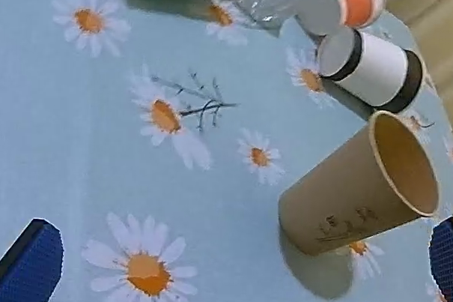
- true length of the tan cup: 10.3 centimeters.
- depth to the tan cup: 23.7 centimeters.
